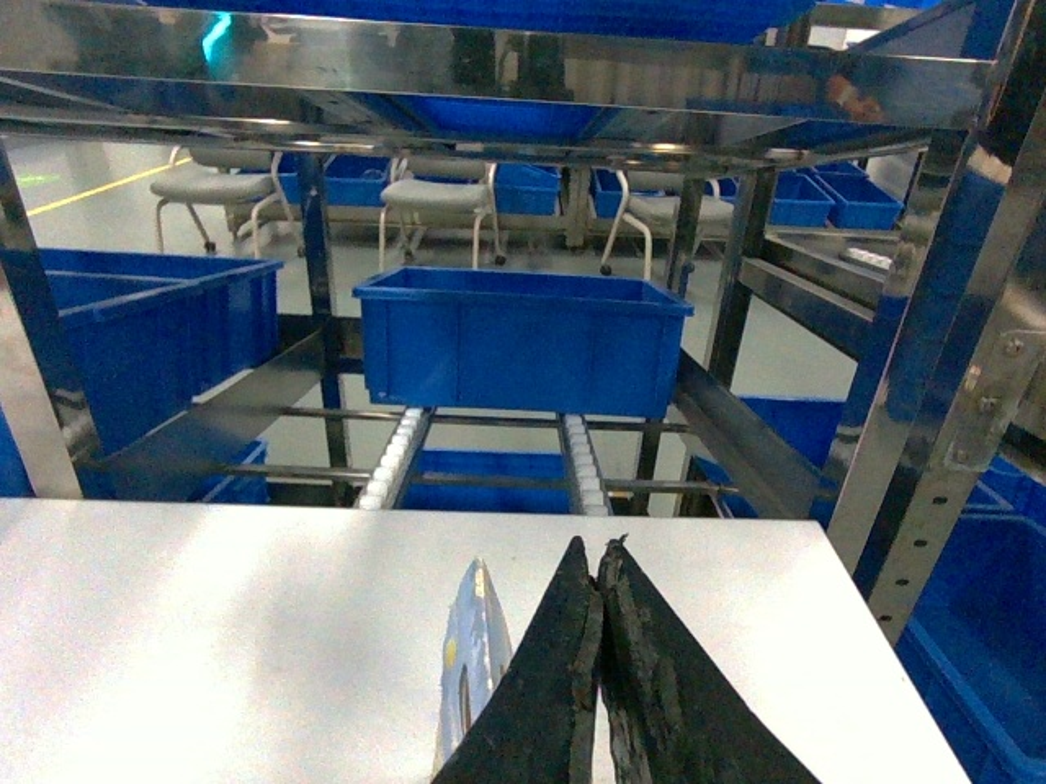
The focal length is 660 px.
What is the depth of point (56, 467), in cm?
50.8
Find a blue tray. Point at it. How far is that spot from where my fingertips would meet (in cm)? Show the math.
Where the fingertips would meet: pixel (599, 555), depth ~ 10.1 cm
Blue tray: pixel (469, 338), depth ~ 91.1 cm
Ahead = object depth - fingertip depth = 91.1 - 10.1 = 81.0 cm
Right of the fingertips ~ -10.9 cm
Down from the fingertips ~ -11.7 cm
Total distance = sqrt(ahead**2 + right**2 + down**2) = sqrt(81.0**2 + (-10.9)**2 + (-11.7)**2) = 82.6 cm
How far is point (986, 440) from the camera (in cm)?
53.4
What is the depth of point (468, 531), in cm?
50.7
